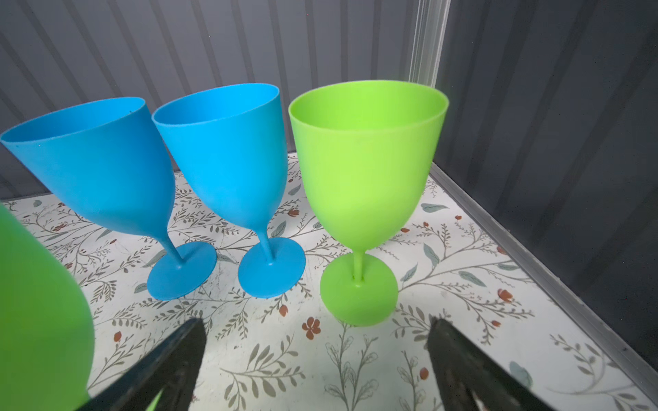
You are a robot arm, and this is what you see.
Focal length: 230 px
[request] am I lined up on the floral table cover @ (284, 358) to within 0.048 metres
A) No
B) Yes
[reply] A
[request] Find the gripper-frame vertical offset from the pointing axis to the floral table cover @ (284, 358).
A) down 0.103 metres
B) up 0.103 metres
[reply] A
